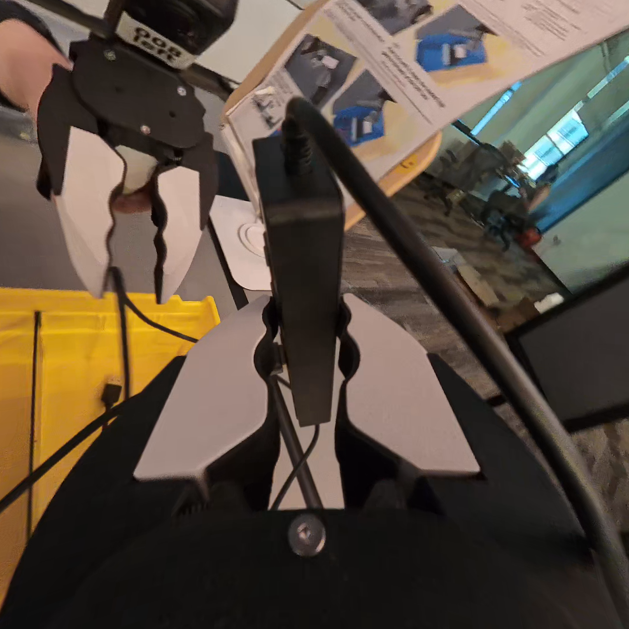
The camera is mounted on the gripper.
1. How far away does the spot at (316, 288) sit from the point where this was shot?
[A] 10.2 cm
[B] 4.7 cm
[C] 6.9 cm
A
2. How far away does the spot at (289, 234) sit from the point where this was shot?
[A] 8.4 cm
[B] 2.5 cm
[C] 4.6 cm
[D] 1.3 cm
A
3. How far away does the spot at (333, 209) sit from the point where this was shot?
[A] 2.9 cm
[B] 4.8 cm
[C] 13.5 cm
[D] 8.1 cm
D
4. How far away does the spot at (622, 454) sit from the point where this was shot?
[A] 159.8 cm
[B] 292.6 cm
B
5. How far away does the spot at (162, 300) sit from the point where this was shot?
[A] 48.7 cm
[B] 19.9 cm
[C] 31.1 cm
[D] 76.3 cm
B
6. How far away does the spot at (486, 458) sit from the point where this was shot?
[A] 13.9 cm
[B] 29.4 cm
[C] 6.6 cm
C
